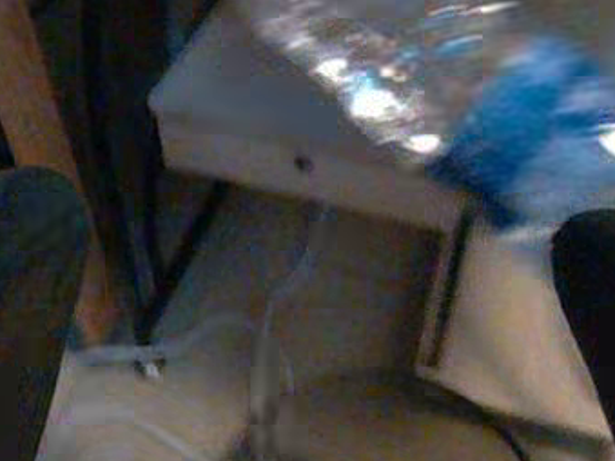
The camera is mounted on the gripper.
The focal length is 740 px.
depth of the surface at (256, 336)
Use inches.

Roughly 38.1 in.

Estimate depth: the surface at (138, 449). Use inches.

I'd say 34.8 in.

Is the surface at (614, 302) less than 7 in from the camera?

yes

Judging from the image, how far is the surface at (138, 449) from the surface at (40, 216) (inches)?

Somewhere around 33.8 in.

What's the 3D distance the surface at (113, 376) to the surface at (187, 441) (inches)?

Around 5.1 in, point to point.

